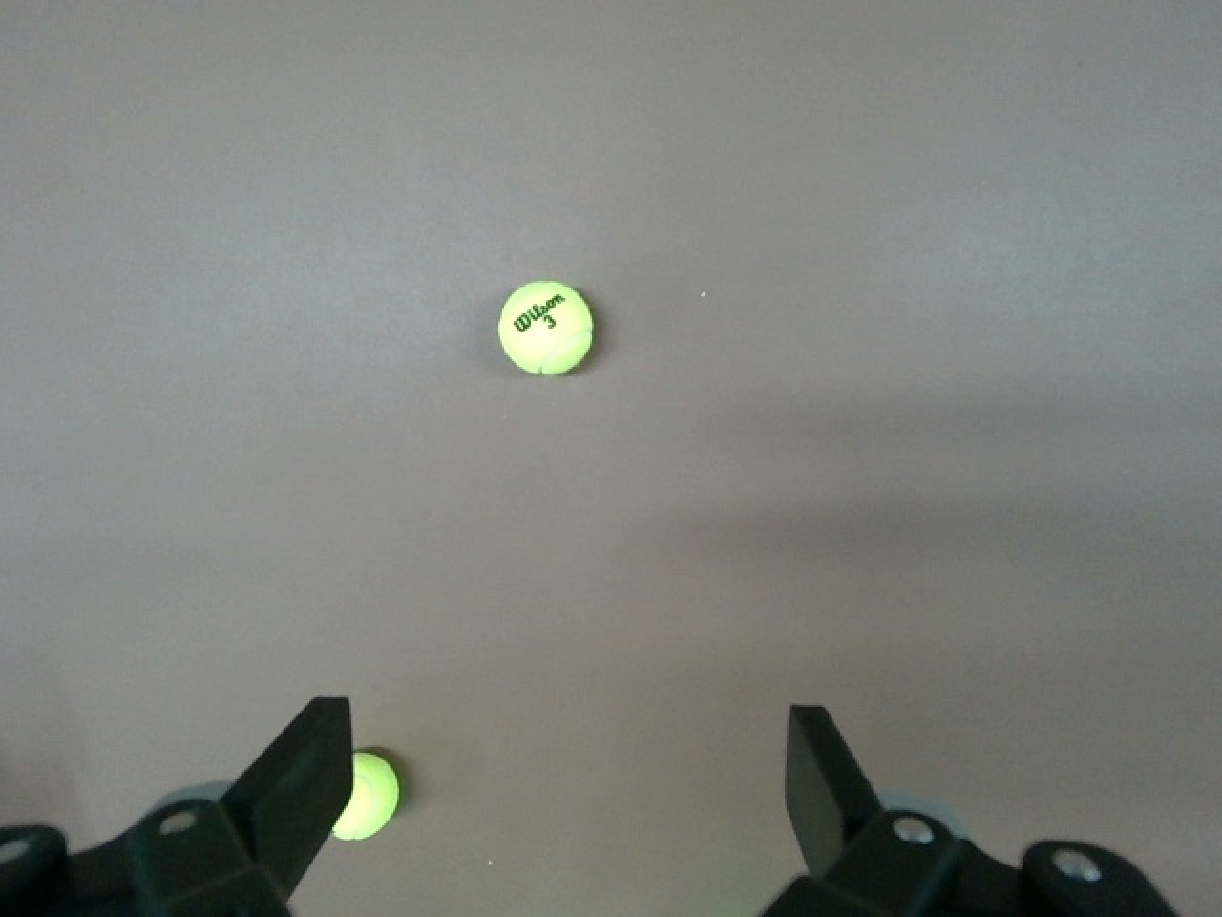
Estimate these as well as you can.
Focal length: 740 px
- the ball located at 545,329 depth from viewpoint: 52.3 cm
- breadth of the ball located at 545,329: 6.8 cm
